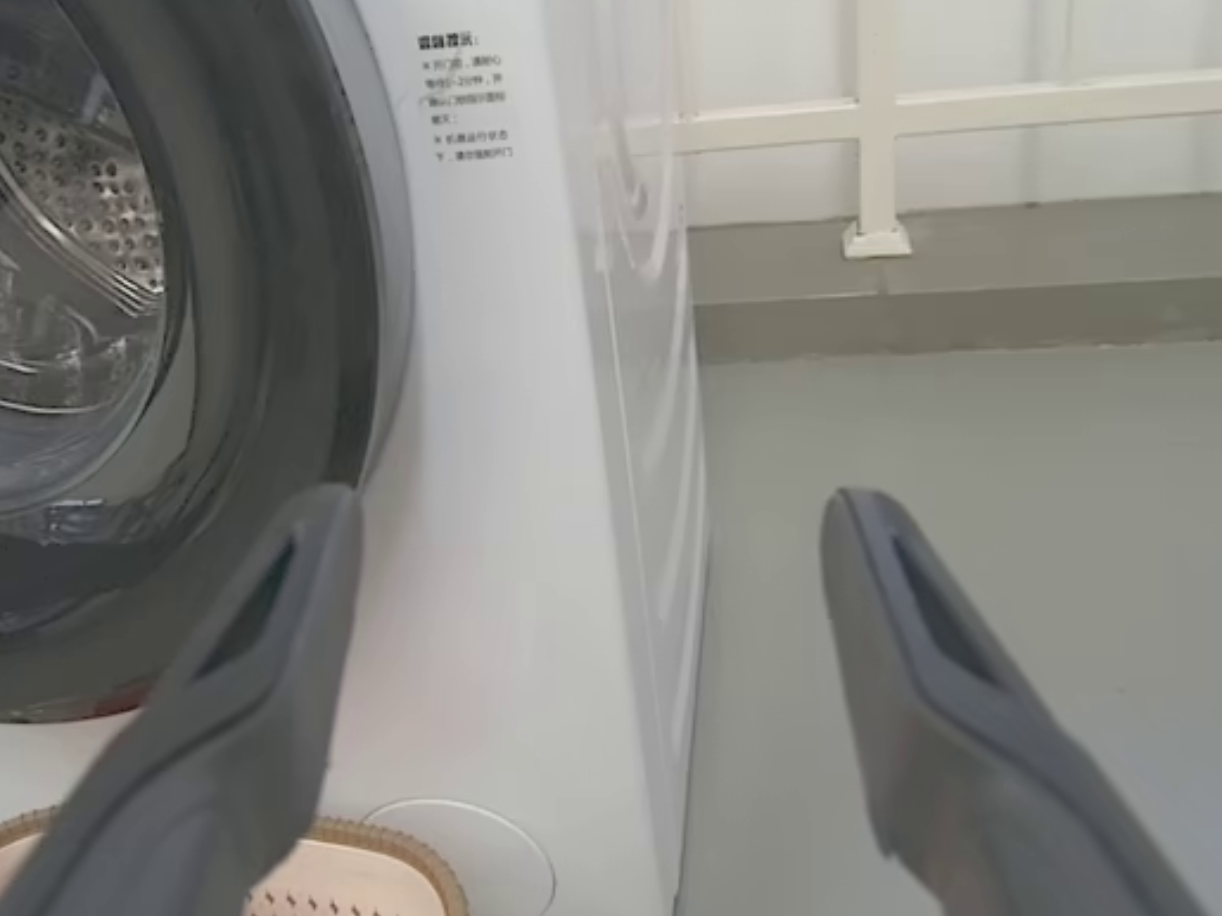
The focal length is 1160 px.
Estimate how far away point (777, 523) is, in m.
0.954
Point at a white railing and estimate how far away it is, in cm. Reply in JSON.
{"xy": [876, 117], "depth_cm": 114.5}
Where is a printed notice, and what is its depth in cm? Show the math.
Pixel: (454, 65)
Opposite edges: (458, 32), (474, 161)
Size in pixels = √((474 - 458)² + (161 - 32)²) = 130 px
True size ≈ 4.5 cm
Depth = focal length · true size / size in pixels = 1160 · 4.5 / 130 = 40.2 cm
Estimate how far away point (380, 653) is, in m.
0.511
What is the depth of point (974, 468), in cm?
100.1
